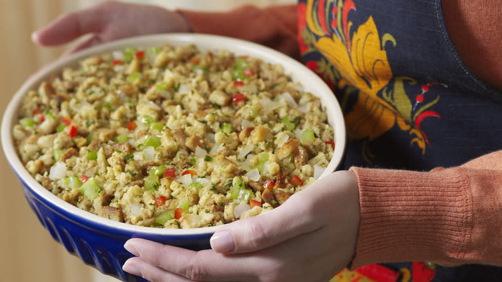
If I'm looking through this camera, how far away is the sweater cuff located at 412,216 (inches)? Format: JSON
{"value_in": 19.3}
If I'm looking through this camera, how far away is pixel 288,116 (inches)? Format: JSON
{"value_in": 23.5}
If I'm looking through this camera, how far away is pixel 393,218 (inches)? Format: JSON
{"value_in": 19.3}
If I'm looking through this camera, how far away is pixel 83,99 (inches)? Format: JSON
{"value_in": 24.9}
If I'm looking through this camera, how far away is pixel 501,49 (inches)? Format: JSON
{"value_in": 20.6}
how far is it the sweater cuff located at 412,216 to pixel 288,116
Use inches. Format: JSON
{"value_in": 5.9}
